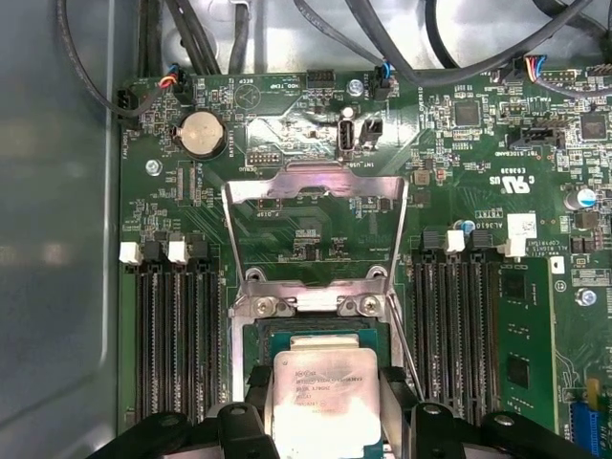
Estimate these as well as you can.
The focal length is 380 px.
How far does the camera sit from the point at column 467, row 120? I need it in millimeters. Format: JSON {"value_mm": 175}
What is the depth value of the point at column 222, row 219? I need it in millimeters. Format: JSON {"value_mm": 174}
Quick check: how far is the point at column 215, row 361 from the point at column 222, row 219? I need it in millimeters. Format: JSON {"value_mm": 64}
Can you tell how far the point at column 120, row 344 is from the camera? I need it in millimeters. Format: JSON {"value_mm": 171}
